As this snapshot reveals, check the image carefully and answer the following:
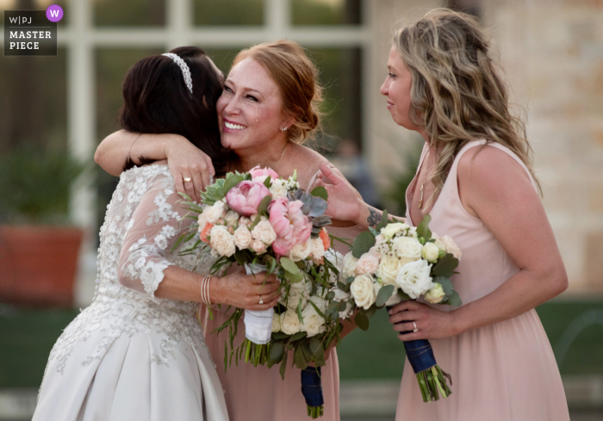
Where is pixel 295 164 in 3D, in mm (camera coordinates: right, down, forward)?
(-26, -215, 6180)

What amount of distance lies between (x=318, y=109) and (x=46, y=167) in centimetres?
1061

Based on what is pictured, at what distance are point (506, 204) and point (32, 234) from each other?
38.8 ft

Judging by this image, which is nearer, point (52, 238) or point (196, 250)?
point (196, 250)

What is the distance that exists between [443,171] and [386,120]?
47.6 feet

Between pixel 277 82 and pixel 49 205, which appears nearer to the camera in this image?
pixel 277 82

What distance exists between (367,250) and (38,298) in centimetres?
1180

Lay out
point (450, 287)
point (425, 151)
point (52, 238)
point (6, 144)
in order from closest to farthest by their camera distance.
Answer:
1. point (450, 287)
2. point (425, 151)
3. point (52, 238)
4. point (6, 144)

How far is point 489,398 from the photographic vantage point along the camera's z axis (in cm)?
478

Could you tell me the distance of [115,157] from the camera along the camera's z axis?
5398mm

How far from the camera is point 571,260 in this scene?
16828mm

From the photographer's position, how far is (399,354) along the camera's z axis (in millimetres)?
12320

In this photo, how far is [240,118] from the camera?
5.59 metres

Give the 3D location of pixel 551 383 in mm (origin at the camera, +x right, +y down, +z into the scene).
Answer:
(903, 624, 4816)

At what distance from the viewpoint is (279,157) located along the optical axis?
20.3ft

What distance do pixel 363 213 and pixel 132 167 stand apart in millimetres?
1140

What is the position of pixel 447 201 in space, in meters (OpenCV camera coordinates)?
(0.53, -0.03, 4.89)

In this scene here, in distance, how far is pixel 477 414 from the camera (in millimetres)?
4805

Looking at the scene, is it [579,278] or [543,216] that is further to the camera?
[579,278]

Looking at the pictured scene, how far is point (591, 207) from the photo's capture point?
55.3 feet

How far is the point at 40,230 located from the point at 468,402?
1161cm

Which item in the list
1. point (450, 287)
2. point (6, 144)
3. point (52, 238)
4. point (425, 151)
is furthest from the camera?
point (6, 144)

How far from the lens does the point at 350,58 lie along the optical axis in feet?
69.3
